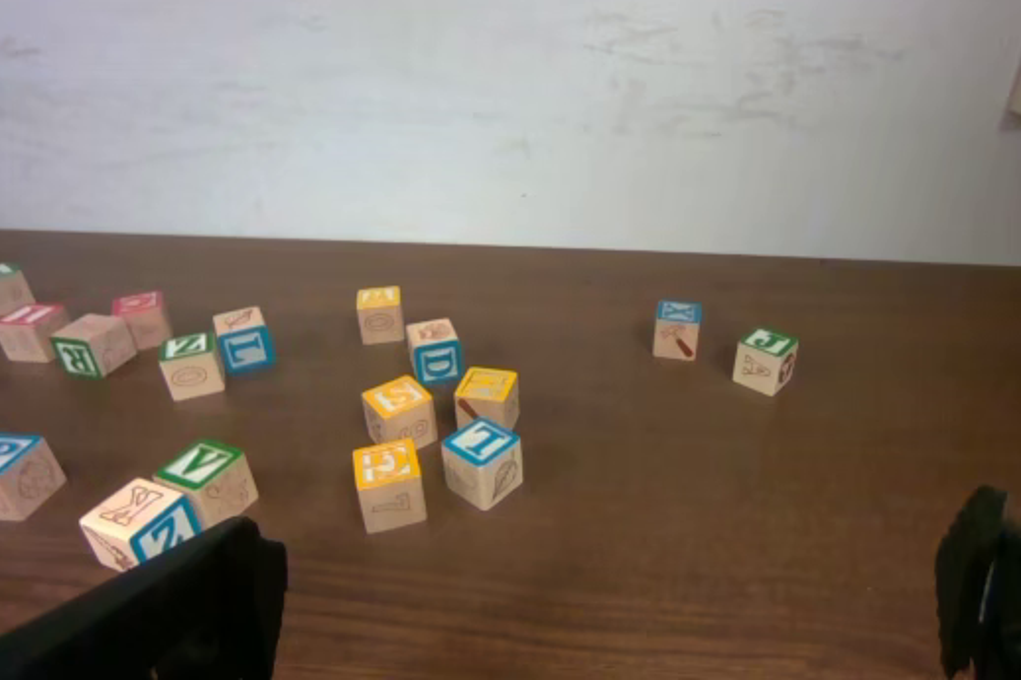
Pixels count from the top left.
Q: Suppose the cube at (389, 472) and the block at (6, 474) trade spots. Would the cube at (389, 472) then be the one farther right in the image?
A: no
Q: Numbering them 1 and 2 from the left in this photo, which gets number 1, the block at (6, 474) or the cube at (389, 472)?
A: the block
